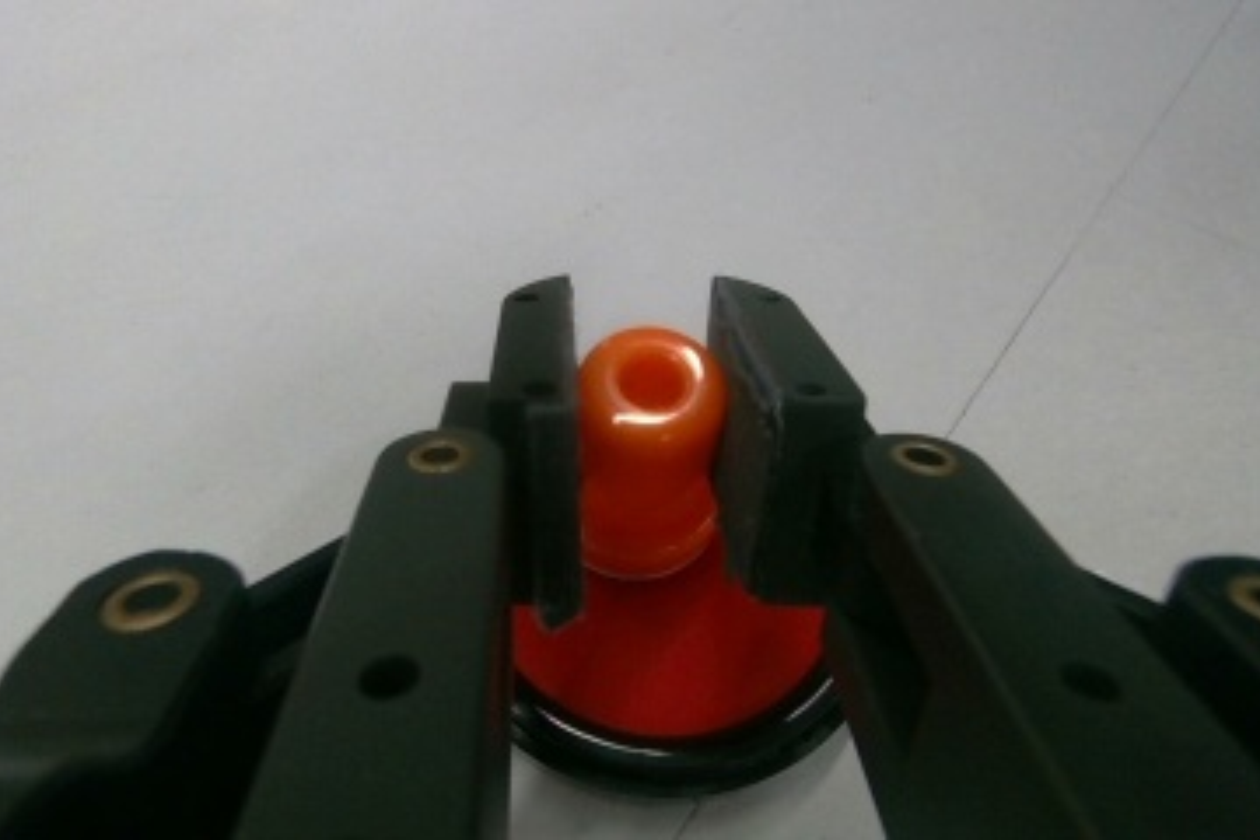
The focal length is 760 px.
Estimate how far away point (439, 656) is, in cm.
5.2
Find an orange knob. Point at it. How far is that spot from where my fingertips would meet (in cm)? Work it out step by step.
Where the fingertips would meet: at (621, 387), depth ≈ 10.8 cm
Orange knob: at (652, 386), depth ≈ 10.0 cm
Ahead = object depth − fingertip depth = 10.0 − 10.8 = -0.8 cm
Right of the fingertips ≈ 0.4 cm
Down from the fingertips ≈ 0.0 cm
Distance = √(ahead² + right² + down²) = √((-0.8)² + 0.4² + 0.0²) = 0.9 cm
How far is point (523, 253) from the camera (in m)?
0.16
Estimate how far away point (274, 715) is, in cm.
6.3
